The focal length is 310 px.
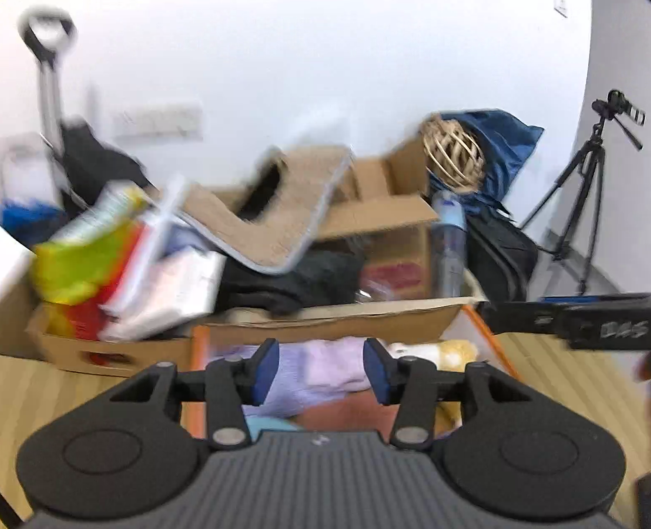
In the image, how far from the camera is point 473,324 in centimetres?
36.4

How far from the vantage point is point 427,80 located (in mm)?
751

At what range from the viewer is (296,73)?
2.263 feet

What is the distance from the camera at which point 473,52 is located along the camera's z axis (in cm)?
71.0

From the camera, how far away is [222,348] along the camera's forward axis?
33.2cm

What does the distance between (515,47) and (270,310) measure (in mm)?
1097

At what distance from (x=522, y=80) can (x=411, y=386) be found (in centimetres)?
116.1

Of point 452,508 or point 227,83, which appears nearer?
point 452,508

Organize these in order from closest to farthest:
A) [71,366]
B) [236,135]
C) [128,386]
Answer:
[128,386] < [71,366] < [236,135]

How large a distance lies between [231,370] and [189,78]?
0.805 metres

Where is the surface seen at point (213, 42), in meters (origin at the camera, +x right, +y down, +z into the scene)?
(-0.277, -0.553, 0.596)

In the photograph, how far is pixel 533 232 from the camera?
112.8 cm

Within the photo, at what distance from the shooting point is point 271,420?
0.869 ft

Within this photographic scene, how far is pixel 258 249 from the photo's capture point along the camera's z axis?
0.406m

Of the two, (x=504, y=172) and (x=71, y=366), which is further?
(x=504, y=172)

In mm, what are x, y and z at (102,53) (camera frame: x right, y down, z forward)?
(-583, -560, 518)

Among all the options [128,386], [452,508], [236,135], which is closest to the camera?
[452,508]

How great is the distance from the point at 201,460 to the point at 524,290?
51.9 cm

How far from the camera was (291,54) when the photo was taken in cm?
65.7

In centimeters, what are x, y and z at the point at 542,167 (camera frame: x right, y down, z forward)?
(86.2, -38.9, 97.5)

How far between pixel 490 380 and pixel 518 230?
2.568ft

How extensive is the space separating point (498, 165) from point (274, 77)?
0.616 metres

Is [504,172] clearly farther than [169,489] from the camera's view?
Yes
